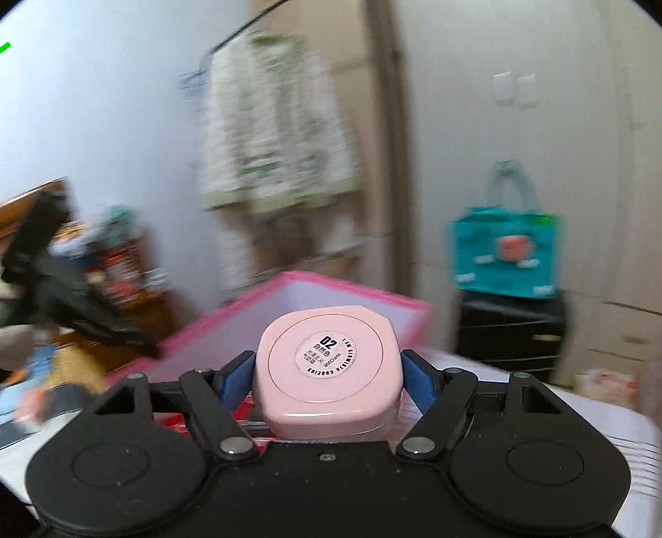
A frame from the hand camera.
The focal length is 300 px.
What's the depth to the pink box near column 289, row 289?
Approximately 441 mm.
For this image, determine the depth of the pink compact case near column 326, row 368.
Approximately 122 mm.
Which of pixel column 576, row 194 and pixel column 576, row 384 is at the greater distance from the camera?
Pixel column 576, row 384.
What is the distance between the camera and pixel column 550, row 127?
Approximately 602 mm.
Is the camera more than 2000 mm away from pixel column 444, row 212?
Nope.
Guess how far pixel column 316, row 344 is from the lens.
Approximately 131 mm.
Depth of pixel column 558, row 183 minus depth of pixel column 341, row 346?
Approximately 527 mm.
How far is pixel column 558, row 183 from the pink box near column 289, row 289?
Approximately 798 mm.
